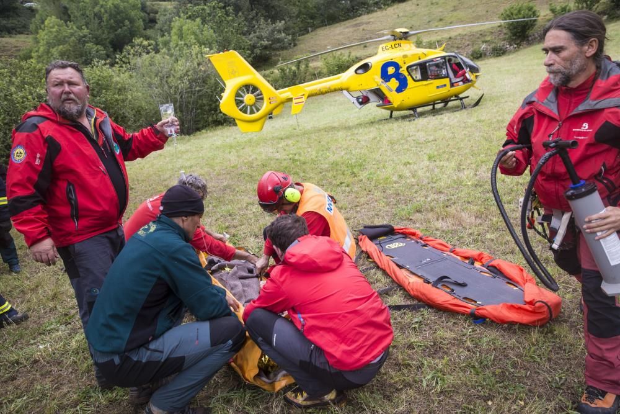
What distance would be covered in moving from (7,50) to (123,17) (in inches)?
610

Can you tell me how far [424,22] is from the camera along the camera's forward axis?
4134cm

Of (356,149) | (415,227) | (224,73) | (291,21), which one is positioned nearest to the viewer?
(415,227)

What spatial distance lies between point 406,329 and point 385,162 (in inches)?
214

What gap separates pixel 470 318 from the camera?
343cm

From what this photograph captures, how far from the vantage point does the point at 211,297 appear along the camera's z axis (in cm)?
266

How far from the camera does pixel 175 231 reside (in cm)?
255

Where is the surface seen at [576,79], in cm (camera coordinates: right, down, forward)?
(150, -72, 225)

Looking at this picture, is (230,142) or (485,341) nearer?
(485,341)

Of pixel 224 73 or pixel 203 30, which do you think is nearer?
pixel 224 73

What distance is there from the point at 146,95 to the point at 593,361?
22.8 m

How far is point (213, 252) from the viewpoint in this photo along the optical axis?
4223mm

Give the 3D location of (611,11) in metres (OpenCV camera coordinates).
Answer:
(20.71, -13.41, 27.42)

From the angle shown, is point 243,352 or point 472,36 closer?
point 243,352

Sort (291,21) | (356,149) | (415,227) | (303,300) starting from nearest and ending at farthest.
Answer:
(303,300), (415,227), (356,149), (291,21)

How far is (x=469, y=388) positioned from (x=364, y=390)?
0.71m

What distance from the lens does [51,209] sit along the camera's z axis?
2.90 m

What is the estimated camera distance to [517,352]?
299cm

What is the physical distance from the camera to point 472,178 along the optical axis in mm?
6770

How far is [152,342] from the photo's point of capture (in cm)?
255

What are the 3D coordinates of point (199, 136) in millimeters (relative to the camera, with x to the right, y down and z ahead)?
(-5451, -3451, 19672)

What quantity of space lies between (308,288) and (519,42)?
1251 inches

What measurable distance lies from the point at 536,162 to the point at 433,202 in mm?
3586
